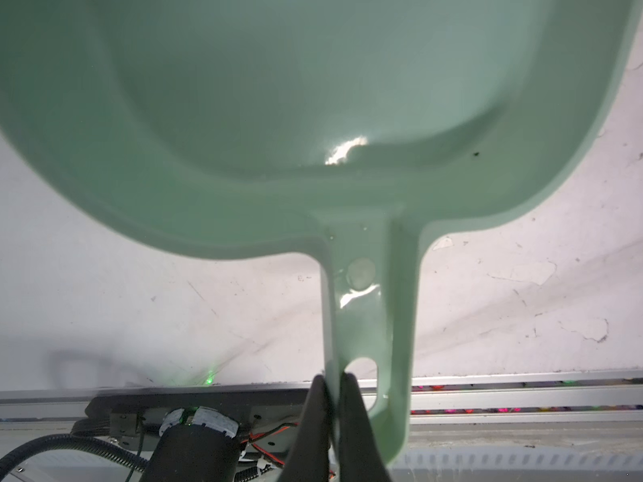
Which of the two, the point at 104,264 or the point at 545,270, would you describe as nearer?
the point at 545,270

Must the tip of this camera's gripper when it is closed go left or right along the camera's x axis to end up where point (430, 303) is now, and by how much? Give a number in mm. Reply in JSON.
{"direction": "right", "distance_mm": 56}

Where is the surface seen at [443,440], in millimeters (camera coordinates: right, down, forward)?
(100, 151, 217)

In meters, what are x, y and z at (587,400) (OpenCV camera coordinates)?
(0.187, 0.105, 0.181)

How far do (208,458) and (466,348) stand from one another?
0.180 meters

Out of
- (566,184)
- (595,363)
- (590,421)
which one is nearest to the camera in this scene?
(566,184)

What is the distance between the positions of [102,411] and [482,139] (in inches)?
12.43

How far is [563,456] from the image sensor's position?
21.5 cm

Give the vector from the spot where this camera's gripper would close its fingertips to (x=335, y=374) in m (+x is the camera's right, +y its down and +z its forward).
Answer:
(0.000, -0.012, -0.012)

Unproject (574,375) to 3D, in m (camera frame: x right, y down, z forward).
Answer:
(0.165, 0.082, 0.169)

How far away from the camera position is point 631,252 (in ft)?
0.389

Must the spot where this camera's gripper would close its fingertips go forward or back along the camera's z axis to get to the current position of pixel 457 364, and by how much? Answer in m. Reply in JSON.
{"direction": "forward", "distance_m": 0.076}

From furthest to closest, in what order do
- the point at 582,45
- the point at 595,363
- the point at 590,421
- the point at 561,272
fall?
the point at 590,421
the point at 595,363
the point at 561,272
the point at 582,45

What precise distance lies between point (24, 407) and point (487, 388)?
399 millimetres

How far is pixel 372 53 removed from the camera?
0.275 feet

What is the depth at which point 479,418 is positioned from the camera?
0.672 ft

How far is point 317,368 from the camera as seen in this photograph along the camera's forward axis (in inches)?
7.51

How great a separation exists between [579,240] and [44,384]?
38.4 cm

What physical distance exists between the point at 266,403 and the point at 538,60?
9.21 inches

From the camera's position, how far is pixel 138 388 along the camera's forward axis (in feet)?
0.740

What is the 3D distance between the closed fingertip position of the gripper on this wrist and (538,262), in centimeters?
11.4

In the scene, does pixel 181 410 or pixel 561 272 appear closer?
pixel 561 272

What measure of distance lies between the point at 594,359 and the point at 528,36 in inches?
7.01

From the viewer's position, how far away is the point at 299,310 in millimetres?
161

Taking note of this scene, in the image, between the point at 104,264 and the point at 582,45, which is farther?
the point at 104,264

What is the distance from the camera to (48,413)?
0.268 metres

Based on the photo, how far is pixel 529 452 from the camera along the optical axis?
0.217 metres
